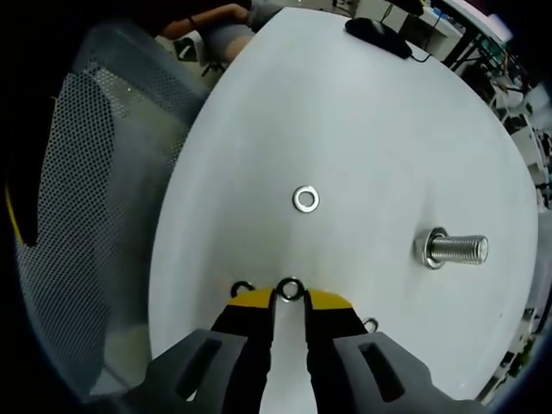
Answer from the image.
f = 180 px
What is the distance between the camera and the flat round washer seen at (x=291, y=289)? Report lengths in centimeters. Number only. 12.3
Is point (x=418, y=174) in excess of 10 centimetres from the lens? yes
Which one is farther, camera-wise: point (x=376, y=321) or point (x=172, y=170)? point (x=172, y=170)
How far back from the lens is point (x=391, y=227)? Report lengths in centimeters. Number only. 12.8
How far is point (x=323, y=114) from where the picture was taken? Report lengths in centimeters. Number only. 14.1
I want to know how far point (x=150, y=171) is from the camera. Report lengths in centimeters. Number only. 13.8
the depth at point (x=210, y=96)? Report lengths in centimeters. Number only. 14.6
